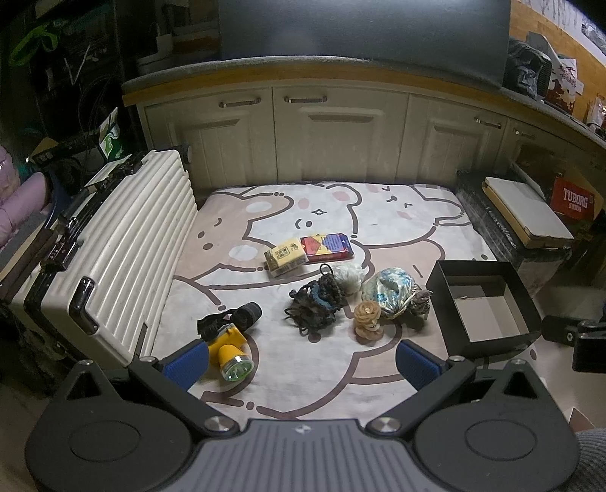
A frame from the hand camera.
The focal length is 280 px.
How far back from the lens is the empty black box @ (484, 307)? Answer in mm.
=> 482 mm
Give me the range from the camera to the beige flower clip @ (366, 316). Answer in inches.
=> 17.4 in
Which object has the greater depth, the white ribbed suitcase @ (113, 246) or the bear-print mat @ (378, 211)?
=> the bear-print mat
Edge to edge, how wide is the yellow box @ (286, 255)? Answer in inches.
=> 2.9 in
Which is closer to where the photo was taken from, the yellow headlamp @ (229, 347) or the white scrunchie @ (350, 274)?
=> the yellow headlamp
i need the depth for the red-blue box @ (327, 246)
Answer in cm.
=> 56.8 cm
